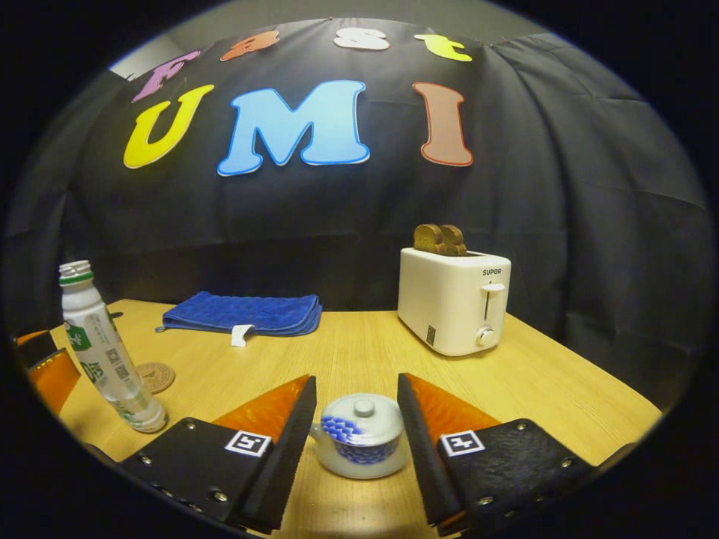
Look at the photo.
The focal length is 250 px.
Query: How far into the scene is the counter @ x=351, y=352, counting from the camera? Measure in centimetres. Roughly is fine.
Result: Depth: 35 cm.
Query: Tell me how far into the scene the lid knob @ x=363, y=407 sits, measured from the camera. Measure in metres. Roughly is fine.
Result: Estimated at 0.13 m.
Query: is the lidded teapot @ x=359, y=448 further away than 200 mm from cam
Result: No.
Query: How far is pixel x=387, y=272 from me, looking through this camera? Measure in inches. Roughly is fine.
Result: 22 in, roughly.
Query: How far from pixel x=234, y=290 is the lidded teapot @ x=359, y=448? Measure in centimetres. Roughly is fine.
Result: Just about 53 cm.
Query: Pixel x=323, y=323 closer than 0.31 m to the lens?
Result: No.
